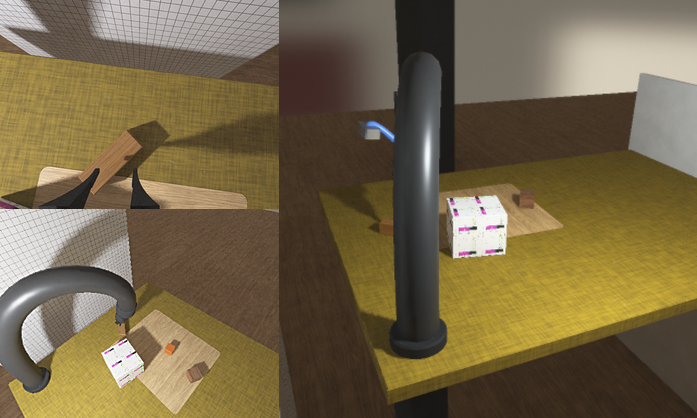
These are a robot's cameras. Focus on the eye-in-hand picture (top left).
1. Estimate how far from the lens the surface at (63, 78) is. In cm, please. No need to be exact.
Around 23 cm
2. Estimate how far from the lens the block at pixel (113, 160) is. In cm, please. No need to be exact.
Around 18 cm
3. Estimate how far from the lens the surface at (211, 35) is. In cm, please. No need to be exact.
Around 36 cm
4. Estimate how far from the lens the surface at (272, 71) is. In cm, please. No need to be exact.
Around 104 cm
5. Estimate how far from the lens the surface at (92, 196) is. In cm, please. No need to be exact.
Around 20 cm
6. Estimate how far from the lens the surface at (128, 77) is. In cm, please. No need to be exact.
Around 23 cm
